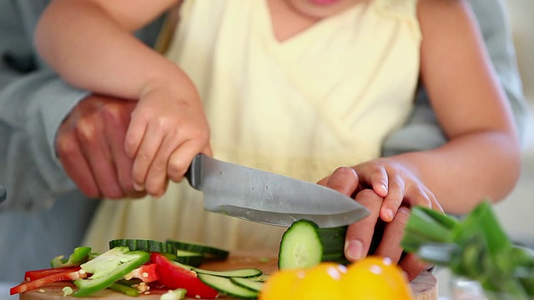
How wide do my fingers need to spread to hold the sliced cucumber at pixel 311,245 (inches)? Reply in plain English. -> To fit around the sliced cucumber at pixel 311,245, the fingers should spread 1.6 inches.
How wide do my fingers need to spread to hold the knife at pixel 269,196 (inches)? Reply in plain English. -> To fit around the knife at pixel 269,196, the fingers should spread 1.9 inches.
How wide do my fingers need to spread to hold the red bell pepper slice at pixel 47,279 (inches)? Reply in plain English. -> To fit around the red bell pepper slice at pixel 47,279, the fingers should spread 0.5 inches.
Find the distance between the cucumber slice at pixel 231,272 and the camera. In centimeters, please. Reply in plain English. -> The range from the camera to the cucumber slice at pixel 231,272 is 102.0 centimeters.
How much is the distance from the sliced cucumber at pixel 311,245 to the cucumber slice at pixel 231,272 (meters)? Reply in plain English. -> distance from the sliced cucumber at pixel 311,245 to the cucumber slice at pixel 231,272 is roughly 0.098 meters
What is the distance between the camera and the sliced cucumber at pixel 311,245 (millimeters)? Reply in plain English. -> The depth of the sliced cucumber at pixel 311,245 is 960 millimeters.
